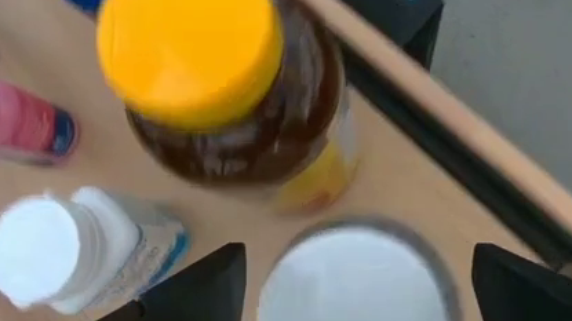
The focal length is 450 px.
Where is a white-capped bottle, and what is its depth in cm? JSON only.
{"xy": [84, 248], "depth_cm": 16.6}
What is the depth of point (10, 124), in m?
0.217
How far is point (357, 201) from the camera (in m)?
0.234
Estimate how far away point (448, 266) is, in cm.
22.2
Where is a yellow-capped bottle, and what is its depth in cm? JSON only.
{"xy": [219, 55], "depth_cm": 11.1}
